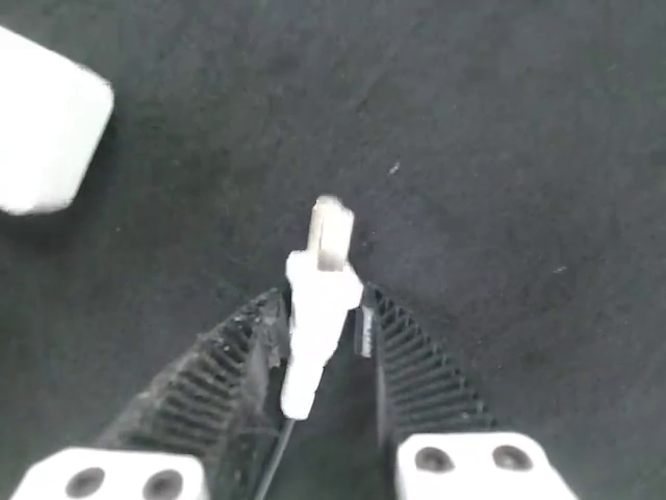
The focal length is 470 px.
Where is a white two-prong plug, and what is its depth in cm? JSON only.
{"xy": [314, 314], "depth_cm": 10.5}
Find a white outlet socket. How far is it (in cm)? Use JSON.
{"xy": [47, 125], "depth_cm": 8.9}
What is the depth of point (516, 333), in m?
0.137
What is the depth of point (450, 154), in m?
0.126
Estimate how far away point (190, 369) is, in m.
0.091
